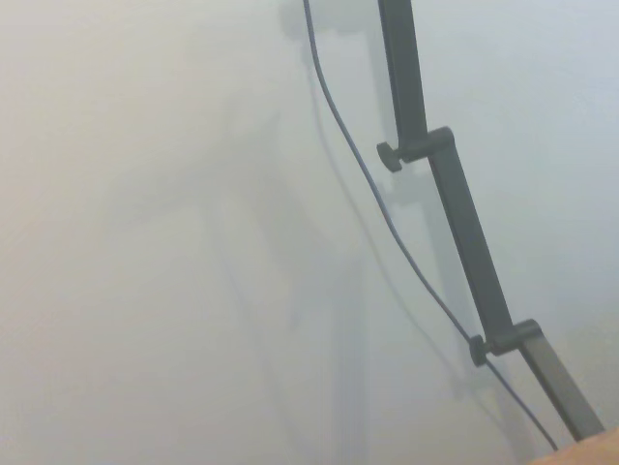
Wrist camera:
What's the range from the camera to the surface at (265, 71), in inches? I'd estimate 24.5 inches.
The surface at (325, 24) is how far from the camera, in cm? About 62.7 centimeters from the camera.
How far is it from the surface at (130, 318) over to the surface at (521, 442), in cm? I get 54.1 centimeters.
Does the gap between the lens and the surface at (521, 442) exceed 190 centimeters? Nope
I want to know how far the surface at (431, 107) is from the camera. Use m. The camera is 0.673 meters from the surface at (431, 107).
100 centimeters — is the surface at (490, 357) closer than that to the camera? Yep
